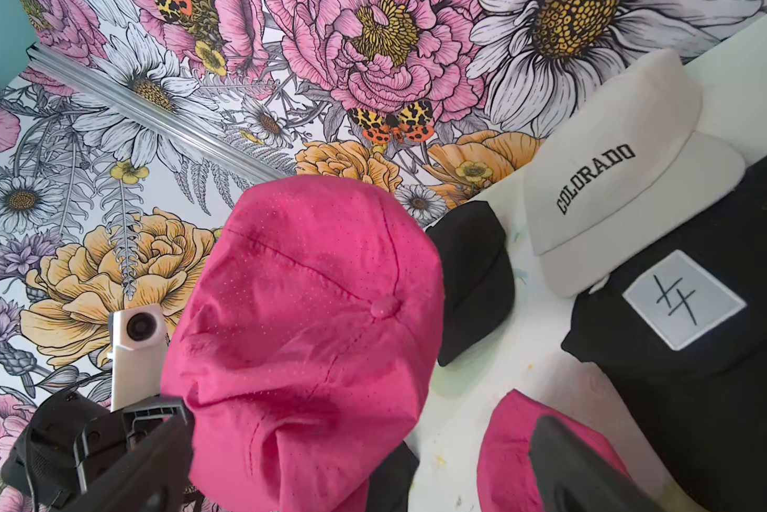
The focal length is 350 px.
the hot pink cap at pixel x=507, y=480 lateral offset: right 114 millimetres
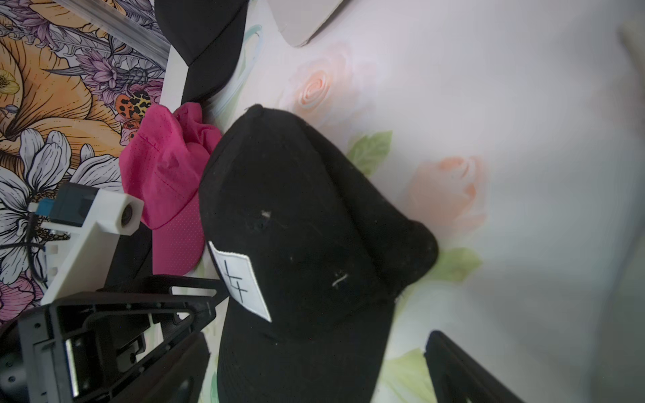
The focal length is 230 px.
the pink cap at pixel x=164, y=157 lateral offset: left 187 millimetres
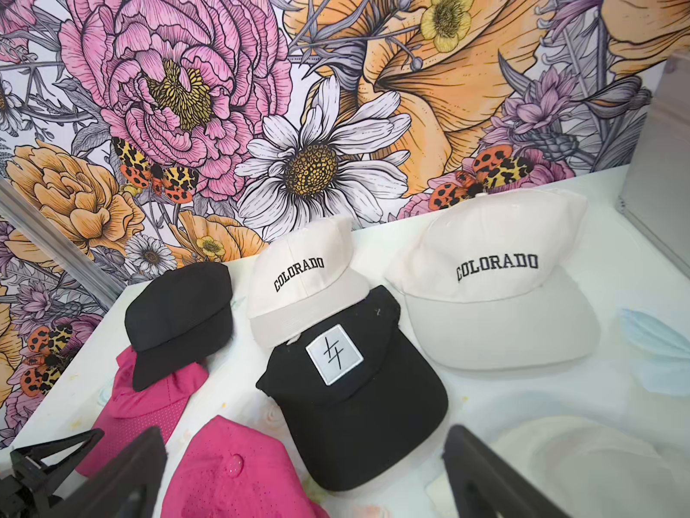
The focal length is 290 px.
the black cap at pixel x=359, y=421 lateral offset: right 54 millimetres
